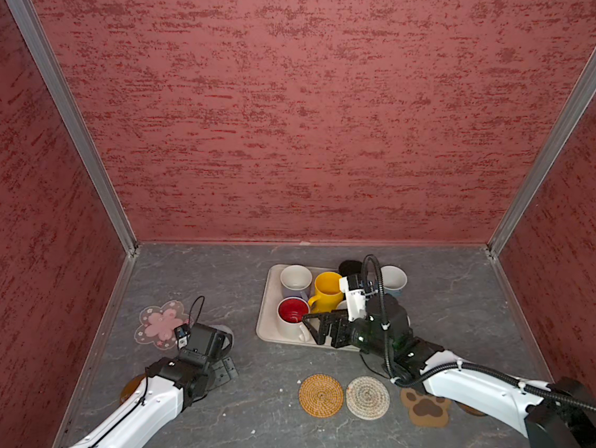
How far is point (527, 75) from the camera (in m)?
0.86
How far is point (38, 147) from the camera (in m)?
0.84
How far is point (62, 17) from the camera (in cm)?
78.1
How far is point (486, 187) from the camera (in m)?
1.10
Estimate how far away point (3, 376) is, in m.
0.74
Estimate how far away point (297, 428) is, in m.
0.87
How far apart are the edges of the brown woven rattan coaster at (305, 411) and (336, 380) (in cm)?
10.6
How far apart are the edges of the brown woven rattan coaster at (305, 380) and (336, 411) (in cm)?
10.2
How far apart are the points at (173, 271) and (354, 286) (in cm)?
65.9
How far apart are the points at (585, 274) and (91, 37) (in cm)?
121.6
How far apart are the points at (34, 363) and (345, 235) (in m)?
0.91
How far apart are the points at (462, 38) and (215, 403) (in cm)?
96.9
